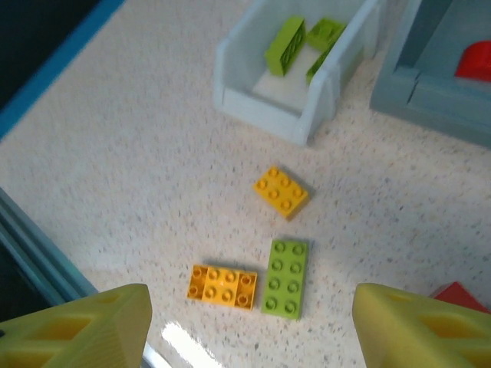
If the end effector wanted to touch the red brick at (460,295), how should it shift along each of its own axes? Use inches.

Right 5.8 in, down 3.4 in, forward 3.4 in.

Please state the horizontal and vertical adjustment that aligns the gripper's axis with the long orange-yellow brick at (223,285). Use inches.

Left 0.9 in, down 5.0 in.

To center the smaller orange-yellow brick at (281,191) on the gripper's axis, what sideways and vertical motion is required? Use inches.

Right 1.2 in, down 2.3 in.

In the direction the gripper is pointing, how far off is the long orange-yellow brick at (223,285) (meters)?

Approximately 0.134 m.

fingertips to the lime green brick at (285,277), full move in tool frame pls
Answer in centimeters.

Right 3.1 cm, down 11.1 cm, forward 12.8 cm.

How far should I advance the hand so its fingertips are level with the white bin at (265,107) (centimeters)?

Approximately 23.6 cm.

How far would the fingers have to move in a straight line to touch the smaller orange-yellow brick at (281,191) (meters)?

Approximately 0.199 m.

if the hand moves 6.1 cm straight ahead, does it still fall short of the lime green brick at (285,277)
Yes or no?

Yes.

